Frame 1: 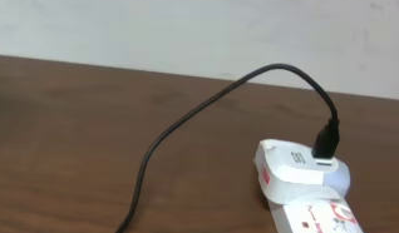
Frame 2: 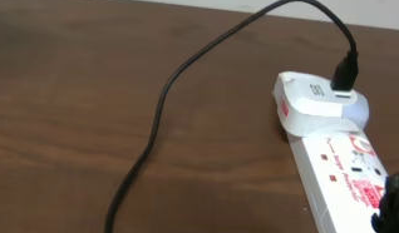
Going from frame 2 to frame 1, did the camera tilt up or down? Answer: up
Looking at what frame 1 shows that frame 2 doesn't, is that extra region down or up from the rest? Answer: up
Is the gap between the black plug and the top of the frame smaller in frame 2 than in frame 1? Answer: yes
